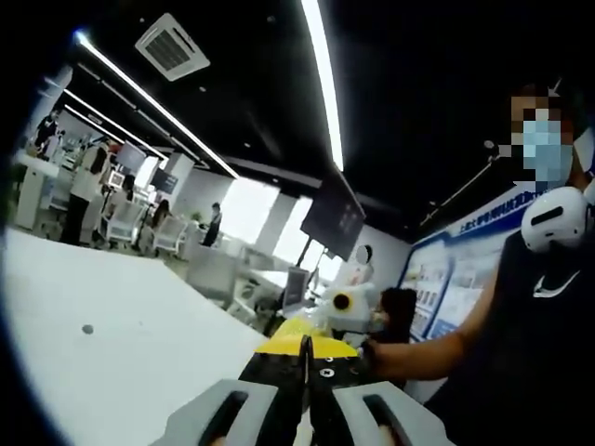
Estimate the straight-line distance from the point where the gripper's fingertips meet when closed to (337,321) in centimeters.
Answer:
13.6

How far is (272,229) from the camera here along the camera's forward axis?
4934 mm

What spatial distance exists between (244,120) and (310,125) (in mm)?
1231

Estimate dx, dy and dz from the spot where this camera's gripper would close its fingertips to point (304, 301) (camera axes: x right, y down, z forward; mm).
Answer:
(-18, 315, 1070)

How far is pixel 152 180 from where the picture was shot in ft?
7.875

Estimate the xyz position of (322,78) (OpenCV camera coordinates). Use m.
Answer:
(0.113, -1.304, 1.151)

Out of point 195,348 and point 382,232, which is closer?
point 195,348

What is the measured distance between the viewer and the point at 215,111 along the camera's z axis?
8.710ft

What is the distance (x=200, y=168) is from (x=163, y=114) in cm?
277.9

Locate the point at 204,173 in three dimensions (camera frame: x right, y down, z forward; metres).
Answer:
(-3.367, -2.263, 5.472)

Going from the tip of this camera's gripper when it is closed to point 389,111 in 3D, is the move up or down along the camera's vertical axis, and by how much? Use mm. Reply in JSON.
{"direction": "up", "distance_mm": 1494}

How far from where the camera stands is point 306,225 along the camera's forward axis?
832 mm

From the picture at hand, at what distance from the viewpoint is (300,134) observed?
9.332 ft

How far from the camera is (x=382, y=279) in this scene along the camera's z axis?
4.105 meters

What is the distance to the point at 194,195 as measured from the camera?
532.9 centimetres

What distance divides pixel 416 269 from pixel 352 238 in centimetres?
272.1

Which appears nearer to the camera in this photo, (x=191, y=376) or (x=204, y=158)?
(x=191, y=376)

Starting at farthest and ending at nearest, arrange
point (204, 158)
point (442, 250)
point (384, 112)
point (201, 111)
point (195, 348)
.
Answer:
point (204, 158) > point (201, 111) > point (442, 250) > point (384, 112) > point (195, 348)

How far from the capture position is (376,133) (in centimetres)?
211.4

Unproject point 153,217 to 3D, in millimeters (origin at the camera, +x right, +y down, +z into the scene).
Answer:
(-2400, -392, 2361)

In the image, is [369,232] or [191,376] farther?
[369,232]

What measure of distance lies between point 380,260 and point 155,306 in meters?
4.299

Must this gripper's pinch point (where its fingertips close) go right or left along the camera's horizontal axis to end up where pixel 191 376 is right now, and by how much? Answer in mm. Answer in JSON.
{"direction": "left", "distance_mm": 299}

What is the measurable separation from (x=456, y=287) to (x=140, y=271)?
104.59 inches

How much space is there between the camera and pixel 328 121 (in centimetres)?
167.4

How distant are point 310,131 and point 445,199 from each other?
2483mm

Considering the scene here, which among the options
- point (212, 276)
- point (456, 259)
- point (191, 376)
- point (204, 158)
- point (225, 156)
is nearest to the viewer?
point (191, 376)
